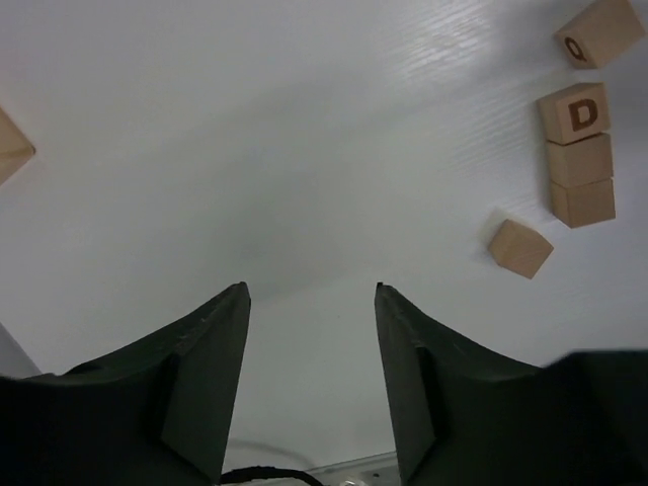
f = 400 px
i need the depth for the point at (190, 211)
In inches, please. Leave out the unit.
13.4

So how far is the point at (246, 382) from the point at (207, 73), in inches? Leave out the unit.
11.4

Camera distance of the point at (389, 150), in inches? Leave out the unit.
11.9

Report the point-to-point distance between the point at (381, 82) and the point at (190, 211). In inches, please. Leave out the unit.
7.4

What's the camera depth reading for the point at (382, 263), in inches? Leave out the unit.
13.4

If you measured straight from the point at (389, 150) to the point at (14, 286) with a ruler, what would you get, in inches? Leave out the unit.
15.3

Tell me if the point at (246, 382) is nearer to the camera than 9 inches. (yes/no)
no

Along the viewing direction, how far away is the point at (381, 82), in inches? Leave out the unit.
11.3

